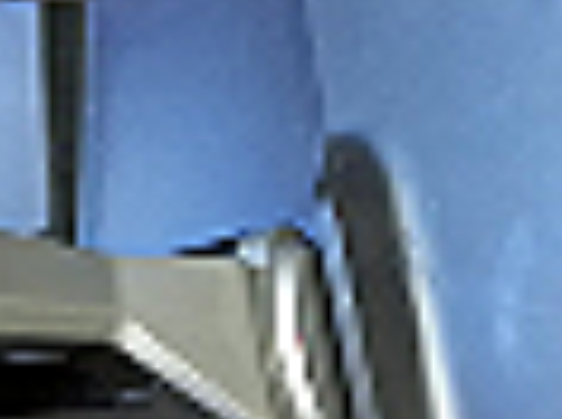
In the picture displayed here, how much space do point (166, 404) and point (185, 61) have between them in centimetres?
31.6

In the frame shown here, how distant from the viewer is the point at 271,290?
37.3cm

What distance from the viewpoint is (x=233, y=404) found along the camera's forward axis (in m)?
0.331

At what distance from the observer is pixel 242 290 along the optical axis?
36.2cm

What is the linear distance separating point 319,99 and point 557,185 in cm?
16.6

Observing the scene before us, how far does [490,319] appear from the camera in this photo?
41.0cm

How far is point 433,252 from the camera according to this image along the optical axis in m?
0.430

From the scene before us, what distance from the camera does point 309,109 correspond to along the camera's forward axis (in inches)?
20.63

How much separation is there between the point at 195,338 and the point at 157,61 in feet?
1.020

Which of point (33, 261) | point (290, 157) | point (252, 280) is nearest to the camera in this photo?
point (33, 261)

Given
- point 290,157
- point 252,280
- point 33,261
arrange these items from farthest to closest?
1. point 290,157
2. point 252,280
3. point 33,261

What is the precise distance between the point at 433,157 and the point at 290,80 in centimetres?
13.0

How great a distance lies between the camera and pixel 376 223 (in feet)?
1.459

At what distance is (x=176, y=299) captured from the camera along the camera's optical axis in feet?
1.047

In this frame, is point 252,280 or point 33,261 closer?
point 33,261

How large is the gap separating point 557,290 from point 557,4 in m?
0.154

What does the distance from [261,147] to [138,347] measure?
0.248 metres

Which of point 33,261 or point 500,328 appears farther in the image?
point 500,328

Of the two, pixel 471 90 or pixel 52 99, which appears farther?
pixel 52 99

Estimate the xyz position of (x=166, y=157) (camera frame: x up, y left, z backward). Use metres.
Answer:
(0.034, 0.075, -0.552)

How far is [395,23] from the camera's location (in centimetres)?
47.8

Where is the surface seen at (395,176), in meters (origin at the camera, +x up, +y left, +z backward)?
(0.018, -0.062, -0.450)

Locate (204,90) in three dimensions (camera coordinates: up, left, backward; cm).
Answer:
(7.9, 5.1, -56.1)
